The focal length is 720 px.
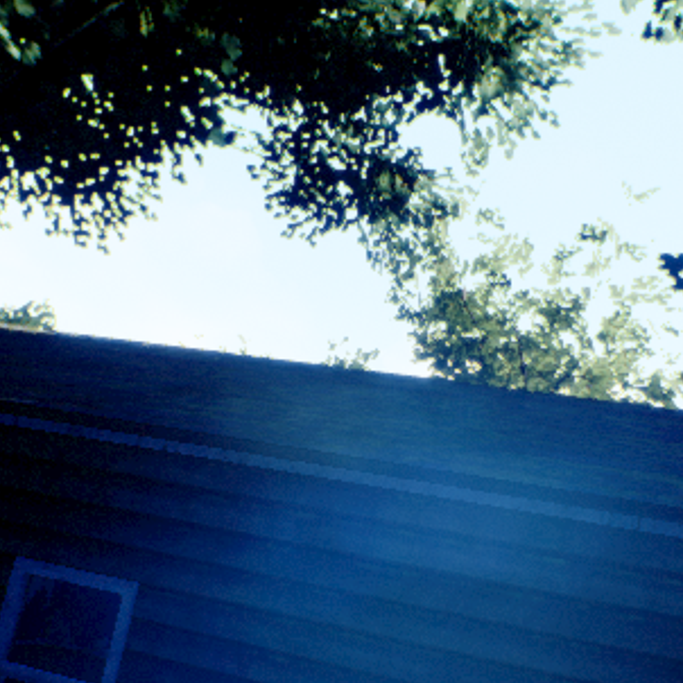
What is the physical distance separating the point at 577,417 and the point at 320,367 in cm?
450

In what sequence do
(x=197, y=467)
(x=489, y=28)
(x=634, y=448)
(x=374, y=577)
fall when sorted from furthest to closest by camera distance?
(x=489, y=28) > (x=197, y=467) > (x=634, y=448) > (x=374, y=577)

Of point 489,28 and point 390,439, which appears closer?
point 390,439

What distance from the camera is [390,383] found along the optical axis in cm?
878

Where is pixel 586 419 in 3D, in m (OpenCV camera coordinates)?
(2.32, 0.74, 6.70)

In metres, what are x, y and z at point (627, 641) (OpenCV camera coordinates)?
(1.70, 1.77, 3.98)

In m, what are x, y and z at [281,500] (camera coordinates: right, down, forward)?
(-0.41, 1.10, 4.89)

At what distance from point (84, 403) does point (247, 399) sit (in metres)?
1.38

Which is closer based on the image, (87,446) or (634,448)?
(634,448)

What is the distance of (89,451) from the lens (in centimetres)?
544

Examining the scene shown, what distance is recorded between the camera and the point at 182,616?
4.80m

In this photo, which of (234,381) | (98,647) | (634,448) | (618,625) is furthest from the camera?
(98,647)

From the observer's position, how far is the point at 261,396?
572cm

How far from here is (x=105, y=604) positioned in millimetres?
15683

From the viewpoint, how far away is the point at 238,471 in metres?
5.05

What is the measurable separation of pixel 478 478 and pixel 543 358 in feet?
93.7

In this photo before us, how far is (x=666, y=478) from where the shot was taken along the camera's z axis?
12.2ft

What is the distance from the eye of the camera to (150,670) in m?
4.72

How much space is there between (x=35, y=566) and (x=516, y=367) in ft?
90.0

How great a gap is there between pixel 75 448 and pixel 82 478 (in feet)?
0.78

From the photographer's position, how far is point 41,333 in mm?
11609

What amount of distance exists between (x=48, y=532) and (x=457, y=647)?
10.2 ft

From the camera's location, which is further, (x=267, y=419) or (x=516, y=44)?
(x=516, y=44)
